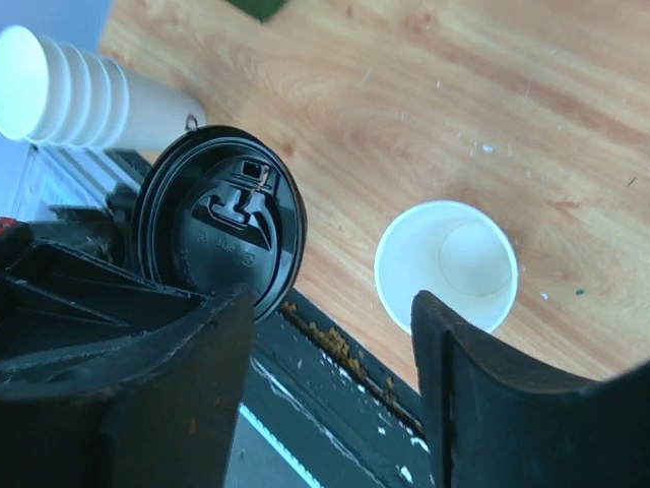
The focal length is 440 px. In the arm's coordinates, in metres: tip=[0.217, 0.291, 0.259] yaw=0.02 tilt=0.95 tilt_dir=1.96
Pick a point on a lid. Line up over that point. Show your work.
Lid: pixel (219, 208)
Where the gripper would land: (475, 257)
Error right in the image ≈ -0.064 m
Error up in the image ≈ 0.031 m
Image right, in the arm's axes = (cos(yaw), sin(yaw)) = (cos(0.02), sin(0.02)) = (1.000, 0.020)
Image up, in the arm's axes = (-sin(yaw), cos(yaw)) = (-0.020, 1.000)
Move = error right × image right + error up × image up = -0.064 × (1.000, 0.020) + 0.031 × (-0.020, 1.000) = (-0.065, 0.030) m
Goal = tip + move = (0.217, 0.291) + (-0.065, 0.030) = (0.152, 0.321) m
Length of the move = √((-0.065)² + 0.030²) = 0.072 m
Lined up to begin with (within 0.02 m)? 0.072 ≥ 0.02, so no
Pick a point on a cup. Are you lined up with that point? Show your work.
Cup: pixel (444, 254)
Where the gripper would land: (475, 257)
Error right in the image ≈ -0.025 m
Error up in the image ≈ 0.001 m
Image right, in the arm's axes = (cos(yaw), sin(yaw)) = (cos(0.02), sin(0.02)) = (1.000, 0.020)
Image up, in the arm's axes = (-sin(yaw), cos(yaw)) = (-0.020, 1.000)
Move = error right × image right + error up × image up = -0.025 × (1.000, 0.020) + 0.001 × (-0.020, 1.000) = (-0.025, 0.001) m
Goal = tip + move = (0.217, 0.291) + (-0.025, 0.001) = (0.192, 0.292) m
Length of the move = √((-0.025)² + 0.001²) = 0.025 m
Lined up (within 0.02 m)? 0.025 ≥ 0.02, so no
